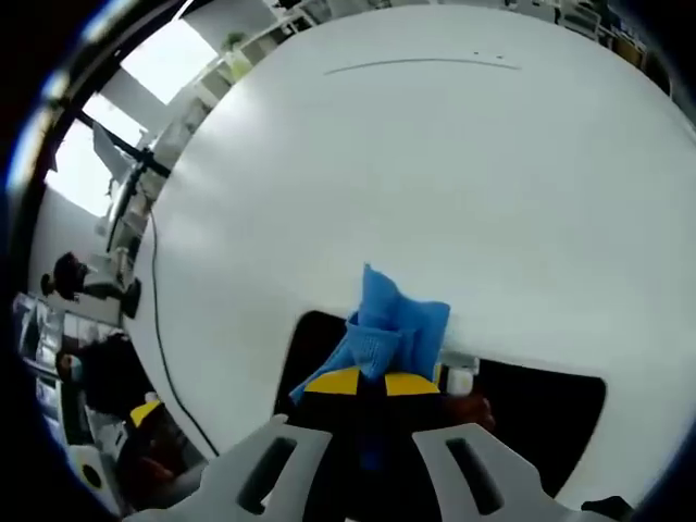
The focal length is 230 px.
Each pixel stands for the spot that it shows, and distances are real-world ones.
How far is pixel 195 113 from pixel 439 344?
4484 millimetres

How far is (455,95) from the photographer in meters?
0.178

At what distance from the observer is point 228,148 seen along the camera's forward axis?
0.979 ft

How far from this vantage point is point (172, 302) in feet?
0.788

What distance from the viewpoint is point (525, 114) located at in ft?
0.476

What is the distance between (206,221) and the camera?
0.829 feet

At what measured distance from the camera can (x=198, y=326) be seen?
0.674 ft

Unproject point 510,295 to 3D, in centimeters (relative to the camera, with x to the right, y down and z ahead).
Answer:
(9.3, 1.8, 11.9)

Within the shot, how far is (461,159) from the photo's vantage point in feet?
0.510

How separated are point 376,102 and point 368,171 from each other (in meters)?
0.106

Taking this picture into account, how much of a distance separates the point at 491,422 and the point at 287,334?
154 mm

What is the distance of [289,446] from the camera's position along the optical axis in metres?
0.053

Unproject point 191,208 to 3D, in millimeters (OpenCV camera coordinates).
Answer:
(-268, -93, 286)

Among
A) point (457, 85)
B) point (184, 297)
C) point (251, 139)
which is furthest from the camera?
point (251, 139)

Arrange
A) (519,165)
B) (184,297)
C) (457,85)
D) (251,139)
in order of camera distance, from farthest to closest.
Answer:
(251,139), (184,297), (457,85), (519,165)

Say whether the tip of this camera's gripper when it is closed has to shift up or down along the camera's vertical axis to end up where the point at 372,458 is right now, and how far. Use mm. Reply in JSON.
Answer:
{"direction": "down", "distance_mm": 44}

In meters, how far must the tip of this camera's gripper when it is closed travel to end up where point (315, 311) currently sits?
0.056

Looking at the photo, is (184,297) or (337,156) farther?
(184,297)

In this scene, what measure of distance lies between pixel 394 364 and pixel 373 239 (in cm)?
8.8

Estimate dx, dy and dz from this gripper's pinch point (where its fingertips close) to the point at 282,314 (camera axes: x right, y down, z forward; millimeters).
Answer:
(-72, -17, 42)

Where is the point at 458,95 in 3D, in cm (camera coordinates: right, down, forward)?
(10.4, -18.2, 17.7)

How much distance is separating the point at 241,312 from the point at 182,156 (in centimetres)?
56.4

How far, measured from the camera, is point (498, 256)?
5.05 inches

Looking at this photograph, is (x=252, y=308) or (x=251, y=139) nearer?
(x=252, y=308)

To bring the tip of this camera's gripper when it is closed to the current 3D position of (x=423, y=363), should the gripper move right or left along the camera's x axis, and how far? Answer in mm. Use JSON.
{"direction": "right", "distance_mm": 21}

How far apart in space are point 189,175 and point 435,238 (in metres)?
0.466
